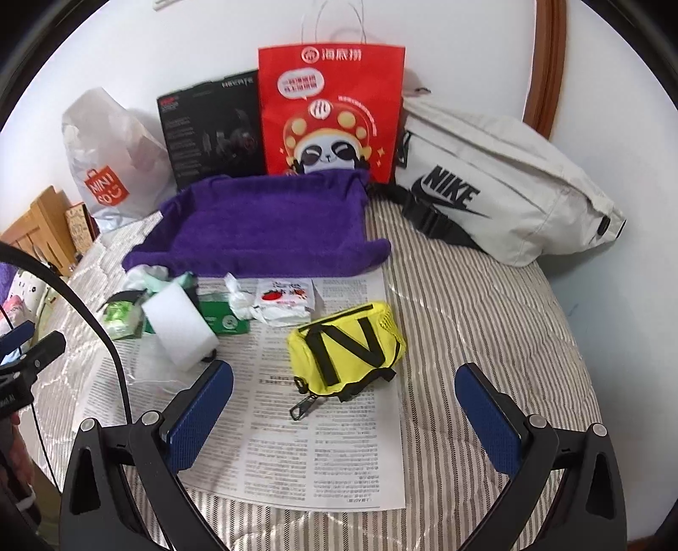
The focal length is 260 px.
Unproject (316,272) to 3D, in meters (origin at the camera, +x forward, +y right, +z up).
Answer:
(0.309, -0.034, 0.019)

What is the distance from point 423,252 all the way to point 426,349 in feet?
0.506

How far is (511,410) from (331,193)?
0.421m

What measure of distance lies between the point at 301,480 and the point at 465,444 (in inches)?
5.73

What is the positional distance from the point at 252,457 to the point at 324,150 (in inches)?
17.26

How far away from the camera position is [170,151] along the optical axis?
37.9 centimetres

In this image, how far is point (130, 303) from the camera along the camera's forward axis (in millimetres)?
233

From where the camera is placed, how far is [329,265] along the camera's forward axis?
30.3cm

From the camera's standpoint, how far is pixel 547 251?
31.1 cm

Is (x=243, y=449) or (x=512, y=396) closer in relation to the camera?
(x=243, y=449)

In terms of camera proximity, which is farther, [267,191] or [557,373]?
[267,191]

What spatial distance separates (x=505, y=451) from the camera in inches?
2.31

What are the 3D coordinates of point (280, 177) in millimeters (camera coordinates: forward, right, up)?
(424, -115, 196)

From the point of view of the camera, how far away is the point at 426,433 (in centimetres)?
19.6

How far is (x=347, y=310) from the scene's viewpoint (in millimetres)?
258

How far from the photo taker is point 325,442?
0.621ft

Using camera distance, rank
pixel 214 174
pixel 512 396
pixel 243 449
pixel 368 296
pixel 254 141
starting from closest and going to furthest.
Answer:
pixel 243 449
pixel 512 396
pixel 368 296
pixel 254 141
pixel 214 174

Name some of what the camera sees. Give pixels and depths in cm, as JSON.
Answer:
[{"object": "white Nike bag", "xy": [500, 187], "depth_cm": 28.6}, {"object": "yellow pouch", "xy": [345, 343], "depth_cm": 23.1}, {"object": "purple towel tray", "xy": [262, 223], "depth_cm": 38.4}, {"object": "red paper bag", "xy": [331, 109], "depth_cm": 34.9}]
